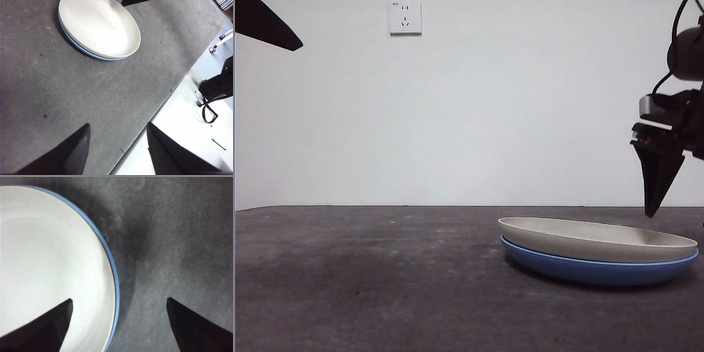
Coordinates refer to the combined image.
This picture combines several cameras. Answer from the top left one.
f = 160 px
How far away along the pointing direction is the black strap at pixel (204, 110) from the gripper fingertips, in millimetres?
I'd say 327 millimetres.
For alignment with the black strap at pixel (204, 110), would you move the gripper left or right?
Hmm, right.
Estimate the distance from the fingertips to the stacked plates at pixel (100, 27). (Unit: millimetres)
roughly 347 millimetres
